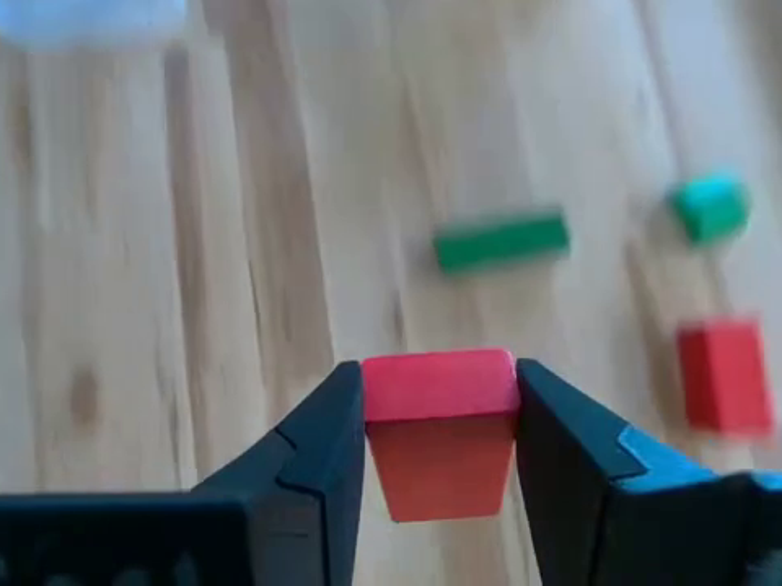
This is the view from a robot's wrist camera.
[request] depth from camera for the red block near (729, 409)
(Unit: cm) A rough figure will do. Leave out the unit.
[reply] 27
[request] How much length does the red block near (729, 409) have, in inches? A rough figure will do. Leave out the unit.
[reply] 2
